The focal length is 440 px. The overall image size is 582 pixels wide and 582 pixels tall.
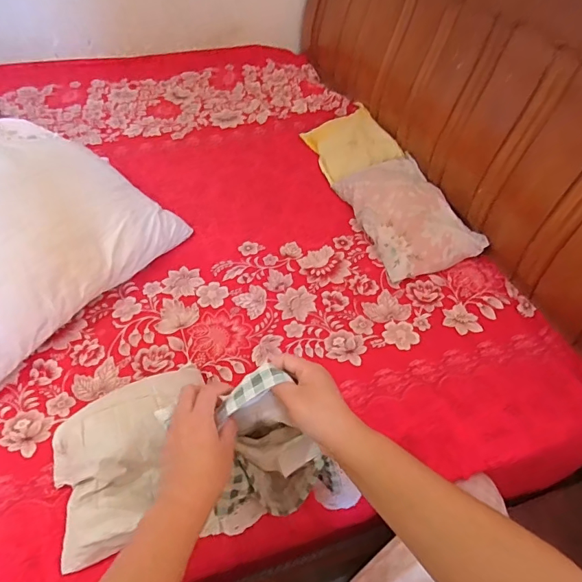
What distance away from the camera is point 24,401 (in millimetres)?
776

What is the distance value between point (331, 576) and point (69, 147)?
118.6 centimetres

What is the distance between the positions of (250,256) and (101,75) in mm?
1099

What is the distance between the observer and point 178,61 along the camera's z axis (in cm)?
167.9

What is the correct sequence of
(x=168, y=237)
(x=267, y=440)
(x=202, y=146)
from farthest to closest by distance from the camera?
1. (x=202, y=146)
2. (x=168, y=237)
3. (x=267, y=440)

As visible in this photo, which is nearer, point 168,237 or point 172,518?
point 172,518

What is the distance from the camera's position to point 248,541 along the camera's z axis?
643mm

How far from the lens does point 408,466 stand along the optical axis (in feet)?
1.329

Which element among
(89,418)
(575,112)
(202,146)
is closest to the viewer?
(89,418)

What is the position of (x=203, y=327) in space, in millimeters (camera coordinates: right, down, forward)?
(-179, 74, 892)

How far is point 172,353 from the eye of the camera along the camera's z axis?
2.795 ft

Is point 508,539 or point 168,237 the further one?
point 168,237

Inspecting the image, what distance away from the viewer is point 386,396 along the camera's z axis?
2.539 feet

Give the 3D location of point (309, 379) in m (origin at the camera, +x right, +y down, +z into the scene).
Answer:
(0.020, 0.092, 0.453)

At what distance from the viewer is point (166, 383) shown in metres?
0.718

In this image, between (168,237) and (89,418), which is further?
(168,237)

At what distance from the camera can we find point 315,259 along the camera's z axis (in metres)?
1.021

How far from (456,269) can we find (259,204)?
525mm

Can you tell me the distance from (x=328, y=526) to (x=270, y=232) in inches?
26.46

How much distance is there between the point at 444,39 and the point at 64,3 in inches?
50.75

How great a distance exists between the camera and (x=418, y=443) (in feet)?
2.368

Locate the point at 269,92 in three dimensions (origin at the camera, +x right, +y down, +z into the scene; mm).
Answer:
(-78, -717, 1579)

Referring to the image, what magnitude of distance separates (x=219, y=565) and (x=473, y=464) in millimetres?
422
